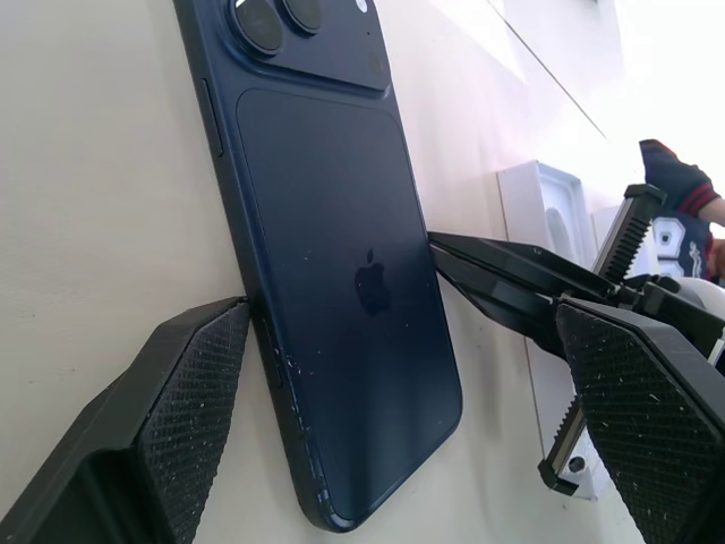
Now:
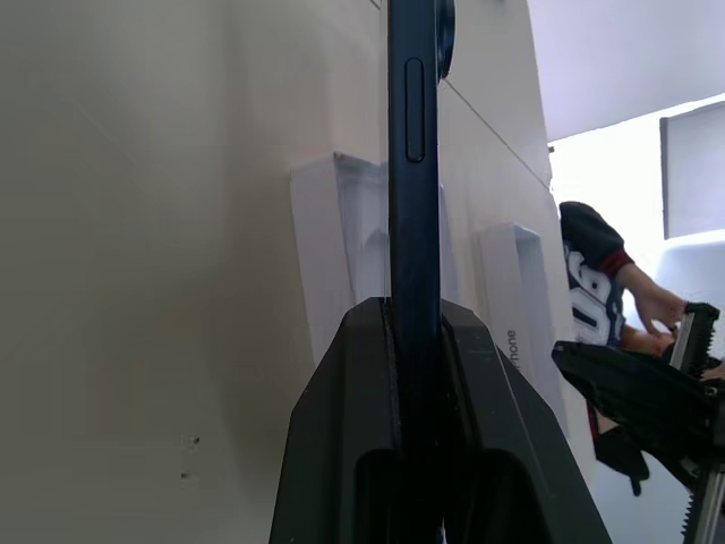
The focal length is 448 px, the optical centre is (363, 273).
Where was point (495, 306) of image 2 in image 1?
hidden
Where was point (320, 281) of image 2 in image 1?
hidden
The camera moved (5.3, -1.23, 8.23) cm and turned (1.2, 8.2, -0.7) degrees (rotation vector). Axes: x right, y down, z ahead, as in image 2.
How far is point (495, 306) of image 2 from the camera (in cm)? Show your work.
In image 1: hidden, so can't triangulate
Depth ≈ 34.4 cm
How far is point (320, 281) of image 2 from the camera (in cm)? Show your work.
In image 1: hidden, so can't triangulate
Depth ≈ 15.6 cm
